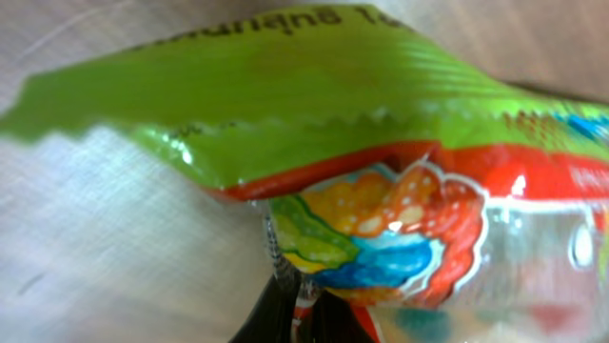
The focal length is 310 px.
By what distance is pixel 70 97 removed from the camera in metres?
0.075

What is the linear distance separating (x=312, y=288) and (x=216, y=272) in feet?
0.146

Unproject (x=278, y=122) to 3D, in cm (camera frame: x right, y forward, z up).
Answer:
(-0.6, 8.4, 1.3)

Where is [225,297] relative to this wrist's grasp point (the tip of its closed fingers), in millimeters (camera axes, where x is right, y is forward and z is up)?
(-28, 17, -11)

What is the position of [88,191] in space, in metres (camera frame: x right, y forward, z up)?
(-0.060, 0.086, -0.006)

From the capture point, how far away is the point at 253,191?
8.9 cm

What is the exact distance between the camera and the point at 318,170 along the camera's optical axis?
9.0cm

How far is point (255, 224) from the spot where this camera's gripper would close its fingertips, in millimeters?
23

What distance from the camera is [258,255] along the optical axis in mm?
105

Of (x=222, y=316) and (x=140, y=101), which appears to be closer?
(x=140, y=101)

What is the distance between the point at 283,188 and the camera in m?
0.089

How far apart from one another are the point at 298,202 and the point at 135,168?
46 mm

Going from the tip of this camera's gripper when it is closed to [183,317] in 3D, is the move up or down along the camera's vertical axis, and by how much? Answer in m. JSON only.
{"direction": "down", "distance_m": 0.020}

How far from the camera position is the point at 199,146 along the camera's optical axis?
0.273 ft

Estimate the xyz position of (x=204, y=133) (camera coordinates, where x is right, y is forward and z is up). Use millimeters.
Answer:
(-26, 82, 10)

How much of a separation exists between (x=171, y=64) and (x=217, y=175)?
0.031m

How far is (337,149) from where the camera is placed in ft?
0.297

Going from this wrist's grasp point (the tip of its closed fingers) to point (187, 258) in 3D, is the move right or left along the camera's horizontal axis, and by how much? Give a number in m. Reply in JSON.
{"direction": "left", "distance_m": 0.037}

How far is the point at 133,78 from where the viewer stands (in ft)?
0.245

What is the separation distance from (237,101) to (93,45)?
0.035 meters

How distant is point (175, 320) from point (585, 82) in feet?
0.516

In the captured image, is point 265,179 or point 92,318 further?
point 92,318

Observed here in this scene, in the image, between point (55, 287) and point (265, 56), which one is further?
point (55, 287)

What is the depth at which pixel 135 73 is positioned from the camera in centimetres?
7.4

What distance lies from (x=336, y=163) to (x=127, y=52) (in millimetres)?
60
